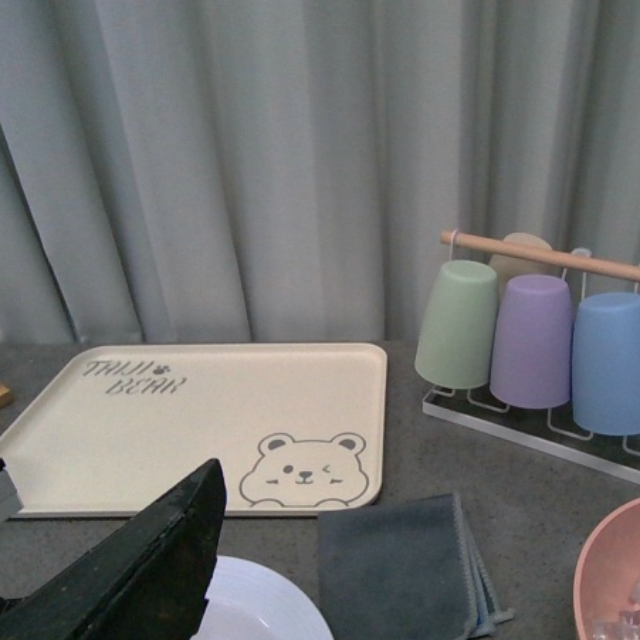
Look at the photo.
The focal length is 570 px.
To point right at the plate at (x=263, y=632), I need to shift 9.8 cm to the left and 27.5 cm down.
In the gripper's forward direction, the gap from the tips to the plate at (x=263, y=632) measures 14.8 cm.
